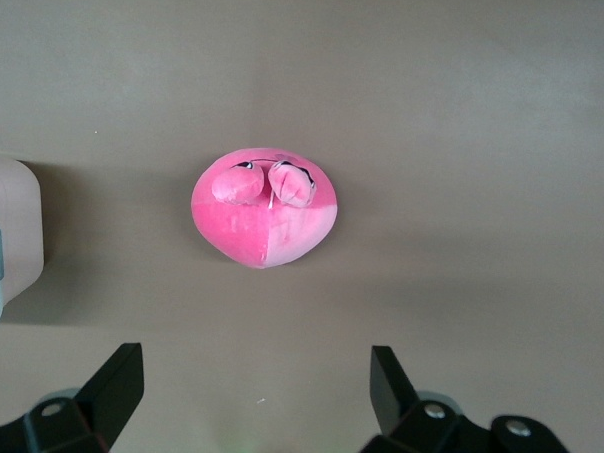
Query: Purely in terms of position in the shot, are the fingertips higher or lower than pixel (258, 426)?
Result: higher
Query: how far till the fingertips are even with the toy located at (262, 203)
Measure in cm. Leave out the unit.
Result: 28
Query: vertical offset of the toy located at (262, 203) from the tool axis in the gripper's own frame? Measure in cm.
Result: up by 4
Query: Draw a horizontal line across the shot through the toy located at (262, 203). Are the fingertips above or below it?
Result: below
